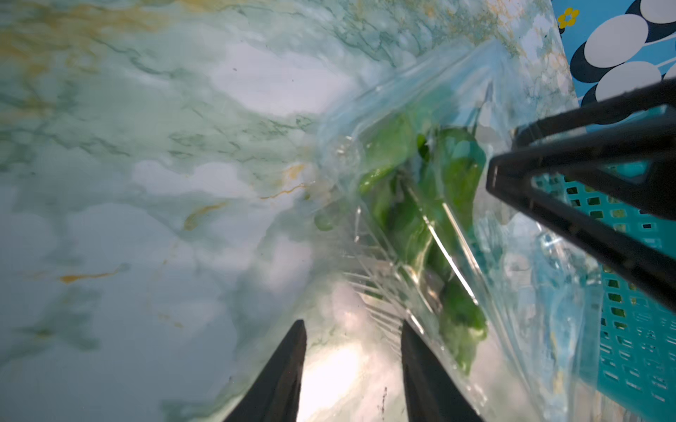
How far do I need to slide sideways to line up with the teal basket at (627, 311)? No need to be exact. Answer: right 0.23 meters
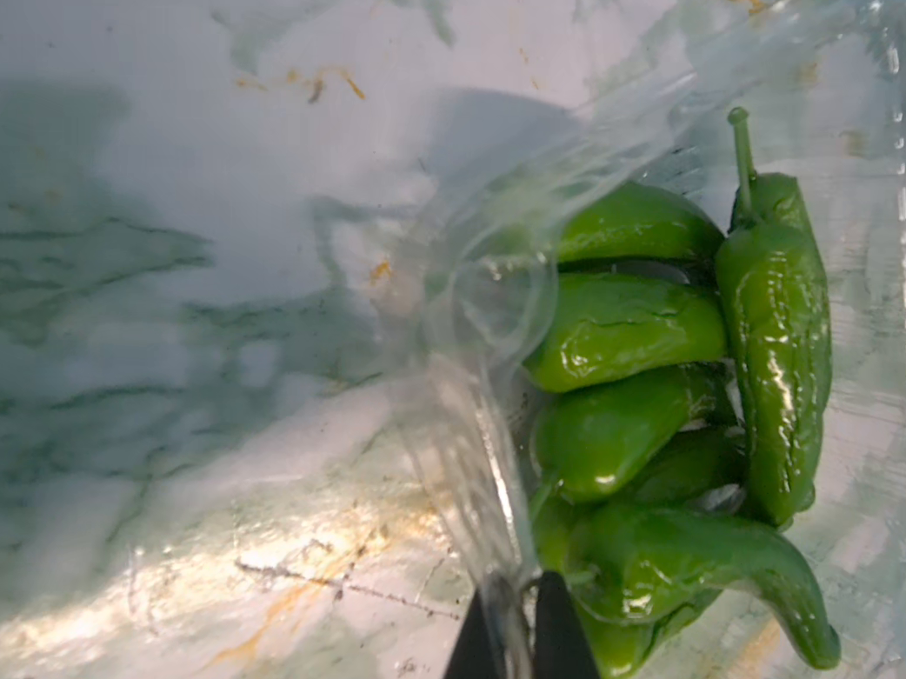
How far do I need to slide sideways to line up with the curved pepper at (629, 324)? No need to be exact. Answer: right 0.03 meters
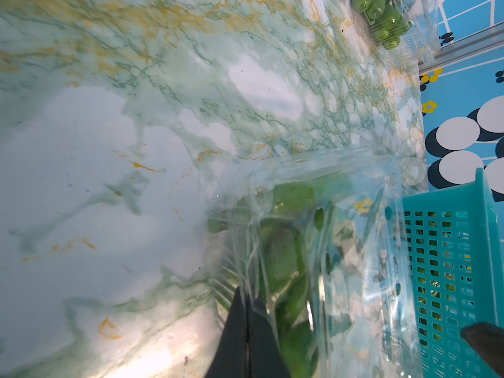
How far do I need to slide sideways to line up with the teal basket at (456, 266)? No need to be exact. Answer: right 0.23 meters
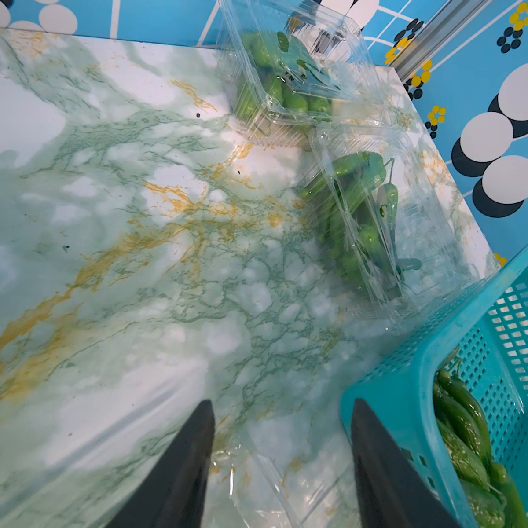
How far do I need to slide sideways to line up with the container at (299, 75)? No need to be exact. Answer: right 0.02 meters
